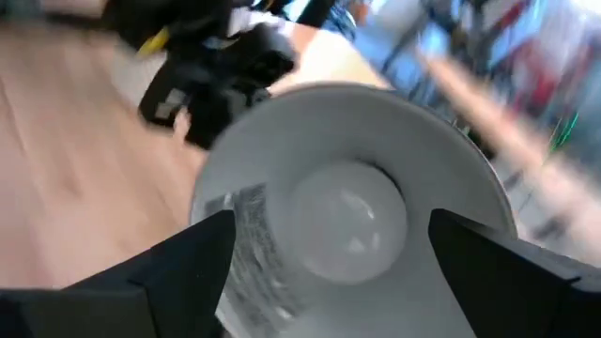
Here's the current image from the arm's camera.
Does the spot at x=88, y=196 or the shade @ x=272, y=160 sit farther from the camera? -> The spot at x=88, y=196
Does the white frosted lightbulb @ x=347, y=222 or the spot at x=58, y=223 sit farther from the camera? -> The spot at x=58, y=223
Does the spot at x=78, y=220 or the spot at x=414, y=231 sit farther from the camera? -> The spot at x=78, y=220
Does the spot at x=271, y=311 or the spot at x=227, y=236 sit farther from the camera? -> The spot at x=271, y=311
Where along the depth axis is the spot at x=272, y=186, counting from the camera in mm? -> 170 mm
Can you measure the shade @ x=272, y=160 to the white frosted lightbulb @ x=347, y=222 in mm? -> 58 mm
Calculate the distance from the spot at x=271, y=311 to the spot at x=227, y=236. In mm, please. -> 76 mm
